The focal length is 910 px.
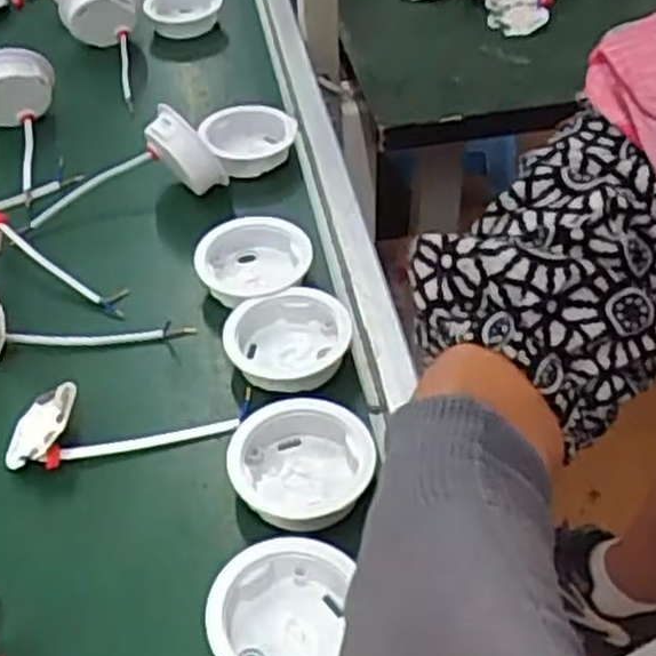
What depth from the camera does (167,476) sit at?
0.48m

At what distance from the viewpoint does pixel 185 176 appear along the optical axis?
2.069 ft

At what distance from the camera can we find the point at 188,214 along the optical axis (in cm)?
64.4

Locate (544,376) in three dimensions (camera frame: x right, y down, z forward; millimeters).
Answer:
(73, 16, 316)

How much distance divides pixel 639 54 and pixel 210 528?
297 millimetres

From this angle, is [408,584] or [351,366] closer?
[408,584]

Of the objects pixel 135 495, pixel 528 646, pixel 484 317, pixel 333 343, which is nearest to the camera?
pixel 528 646

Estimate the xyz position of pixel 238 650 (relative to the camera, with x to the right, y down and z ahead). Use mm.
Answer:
(-40, 141, 409)

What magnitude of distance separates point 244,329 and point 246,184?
6.01 inches

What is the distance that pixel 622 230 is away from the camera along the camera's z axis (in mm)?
356

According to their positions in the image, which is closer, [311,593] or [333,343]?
[311,593]

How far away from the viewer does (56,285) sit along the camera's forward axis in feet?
1.88

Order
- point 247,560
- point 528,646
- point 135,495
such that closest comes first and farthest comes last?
point 528,646 → point 247,560 → point 135,495

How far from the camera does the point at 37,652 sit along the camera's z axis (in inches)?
16.20

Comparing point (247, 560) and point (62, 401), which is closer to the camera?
point (247, 560)

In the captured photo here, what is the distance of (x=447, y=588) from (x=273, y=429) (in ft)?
0.83

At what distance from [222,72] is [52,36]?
15.9 centimetres

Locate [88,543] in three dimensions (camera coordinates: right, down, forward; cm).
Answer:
(-11.9, 10.7, 45.2)

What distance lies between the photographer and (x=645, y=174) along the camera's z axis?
368mm

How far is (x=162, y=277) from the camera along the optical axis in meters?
0.60

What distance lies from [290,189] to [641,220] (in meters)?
0.33

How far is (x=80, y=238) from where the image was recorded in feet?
2.00

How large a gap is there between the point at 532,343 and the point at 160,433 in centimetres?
24.1
